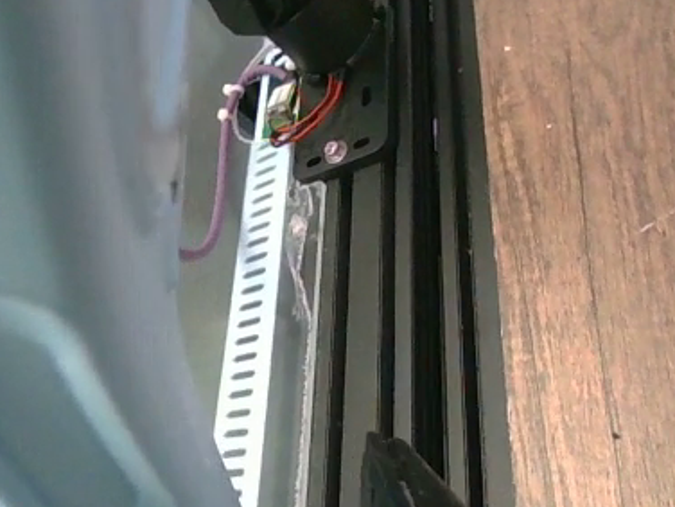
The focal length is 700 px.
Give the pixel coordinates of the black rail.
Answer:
(412, 67)

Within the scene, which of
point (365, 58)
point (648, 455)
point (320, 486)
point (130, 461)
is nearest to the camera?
point (130, 461)

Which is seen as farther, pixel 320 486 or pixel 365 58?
pixel 365 58

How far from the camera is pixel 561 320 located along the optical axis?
31.2 centimetres

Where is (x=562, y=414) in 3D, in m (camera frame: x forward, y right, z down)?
(0.294, 0.090, 0.064)

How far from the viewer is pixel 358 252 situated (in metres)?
0.395

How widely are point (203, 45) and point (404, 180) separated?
29.5cm

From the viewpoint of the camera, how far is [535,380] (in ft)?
1.007

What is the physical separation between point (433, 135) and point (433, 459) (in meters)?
0.181

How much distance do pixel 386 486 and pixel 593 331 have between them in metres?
0.240

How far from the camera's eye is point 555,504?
0.924 ft

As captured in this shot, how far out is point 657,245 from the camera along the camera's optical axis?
300 mm

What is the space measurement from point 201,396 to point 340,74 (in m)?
0.219

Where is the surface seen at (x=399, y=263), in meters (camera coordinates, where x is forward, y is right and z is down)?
(0.374, 0.032, 0.005)

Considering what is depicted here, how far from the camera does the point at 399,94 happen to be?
1.394 feet

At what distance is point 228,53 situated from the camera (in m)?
0.570

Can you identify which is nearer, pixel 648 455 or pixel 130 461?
pixel 130 461

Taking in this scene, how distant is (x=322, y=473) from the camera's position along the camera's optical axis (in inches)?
13.63
